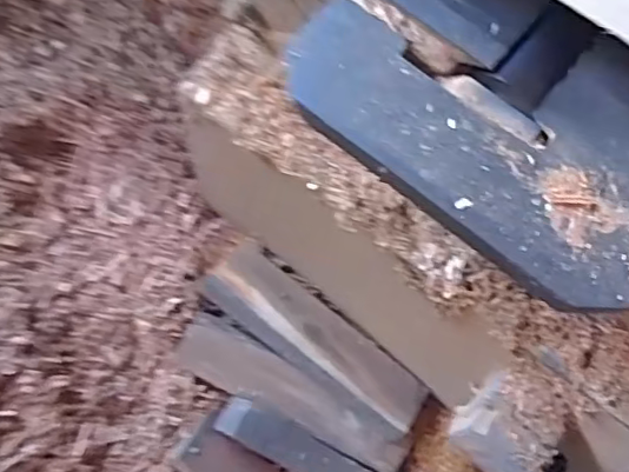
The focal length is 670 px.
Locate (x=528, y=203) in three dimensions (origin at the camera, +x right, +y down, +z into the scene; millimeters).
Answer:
(118, -18, 358)

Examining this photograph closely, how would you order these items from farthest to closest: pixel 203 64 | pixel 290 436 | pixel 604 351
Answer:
pixel 290 436, pixel 203 64, pixel 604 351

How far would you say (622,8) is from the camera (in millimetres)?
339

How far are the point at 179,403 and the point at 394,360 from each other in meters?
0.239

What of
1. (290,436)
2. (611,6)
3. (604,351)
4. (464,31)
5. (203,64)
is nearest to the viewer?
(611,6)

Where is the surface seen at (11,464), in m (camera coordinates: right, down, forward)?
(-0.284, 0.215, 0.677)

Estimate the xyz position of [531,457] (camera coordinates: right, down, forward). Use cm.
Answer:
(17.6, 17.9, 53.3)

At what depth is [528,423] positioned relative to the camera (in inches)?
20.79

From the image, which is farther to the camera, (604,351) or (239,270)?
(239,270)

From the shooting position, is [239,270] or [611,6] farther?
[239,270]

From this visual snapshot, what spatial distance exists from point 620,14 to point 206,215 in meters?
0.537

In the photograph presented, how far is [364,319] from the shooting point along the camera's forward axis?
2.522ft

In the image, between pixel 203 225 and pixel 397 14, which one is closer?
pixel 397 14

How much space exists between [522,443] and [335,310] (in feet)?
0.937

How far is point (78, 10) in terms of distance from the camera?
0.916 m

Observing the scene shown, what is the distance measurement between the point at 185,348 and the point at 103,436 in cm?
11.8

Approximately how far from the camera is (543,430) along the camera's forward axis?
52.8 centimetres

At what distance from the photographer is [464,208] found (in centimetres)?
35.9

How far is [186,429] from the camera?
75.8 centimetres

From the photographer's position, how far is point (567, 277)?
34.5 centimetres

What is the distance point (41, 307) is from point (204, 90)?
315 mm

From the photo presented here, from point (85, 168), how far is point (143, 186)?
0.090 m

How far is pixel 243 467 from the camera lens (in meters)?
0.754
